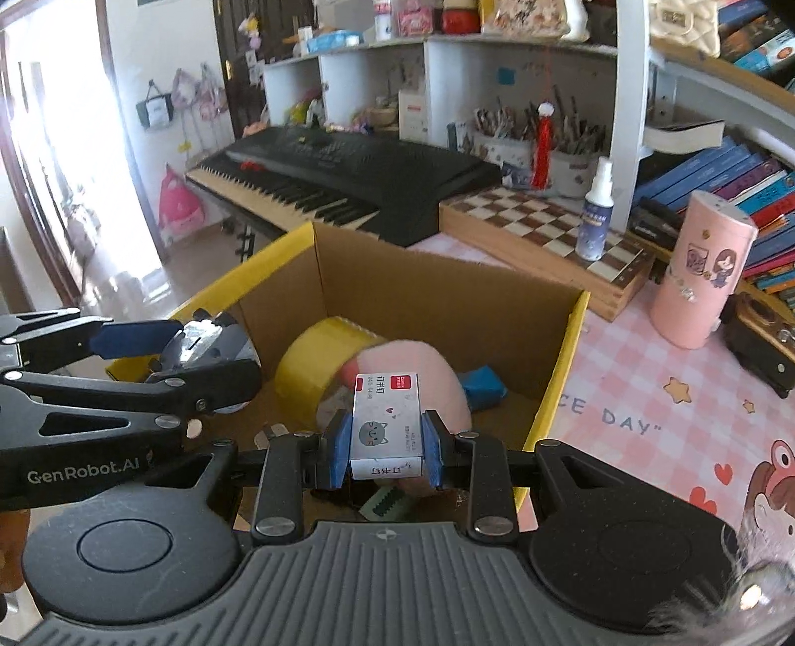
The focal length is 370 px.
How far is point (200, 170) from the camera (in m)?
0.981
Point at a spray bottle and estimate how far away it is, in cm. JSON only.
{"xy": [597, 211], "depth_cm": 33.2}
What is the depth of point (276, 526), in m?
0.056
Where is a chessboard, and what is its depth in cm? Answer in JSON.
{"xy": [528, 232], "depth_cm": 42.4}
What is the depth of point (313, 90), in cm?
113.9
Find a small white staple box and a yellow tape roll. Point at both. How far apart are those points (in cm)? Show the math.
Small white staple box: at (387, 436), depth ≈ 13.5 cm
Yellow tape roll: at (307, 368), depth ≈ 23.7 cm
Gap in the image plane ≈ 5.3 cm
Depth gap = 23.7 - 13.5 = 10.2 cm
Total distance = √(gap in the image plane² + depth gap²) = √(5.3² + 10.2²) = 11.5 cm
